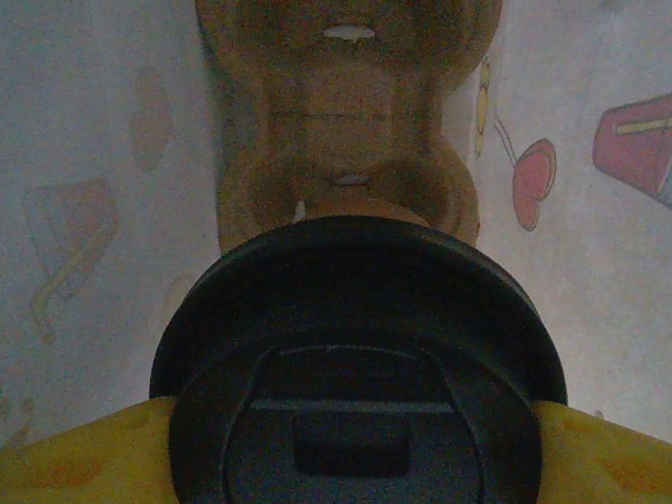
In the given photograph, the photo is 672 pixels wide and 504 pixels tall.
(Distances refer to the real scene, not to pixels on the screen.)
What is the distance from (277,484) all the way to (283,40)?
0.15 meters

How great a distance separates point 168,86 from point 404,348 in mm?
108

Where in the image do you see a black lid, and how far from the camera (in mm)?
(354, 380), 71 mm

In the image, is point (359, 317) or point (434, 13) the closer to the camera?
point (359, 317)

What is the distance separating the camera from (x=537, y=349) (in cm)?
8.7

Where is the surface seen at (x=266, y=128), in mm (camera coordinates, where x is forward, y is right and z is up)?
(175, -26, 47)

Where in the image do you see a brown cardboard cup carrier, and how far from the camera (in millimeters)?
(346, 111), 171 millimeters

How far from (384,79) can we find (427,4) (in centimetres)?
2.9

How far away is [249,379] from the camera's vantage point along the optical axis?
0.235 feet

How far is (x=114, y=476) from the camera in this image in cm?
6.6

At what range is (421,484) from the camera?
7.7 cm

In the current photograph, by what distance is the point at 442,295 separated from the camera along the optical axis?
80 mm

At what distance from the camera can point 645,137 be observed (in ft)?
0.34

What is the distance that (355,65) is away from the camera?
0.536 feet

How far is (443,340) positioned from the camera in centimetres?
6.9

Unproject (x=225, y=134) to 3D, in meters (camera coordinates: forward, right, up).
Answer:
(0.179, -0.043, 0.046)

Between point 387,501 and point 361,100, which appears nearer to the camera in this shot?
point 387,501

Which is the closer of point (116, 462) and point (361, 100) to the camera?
point (116, 462)
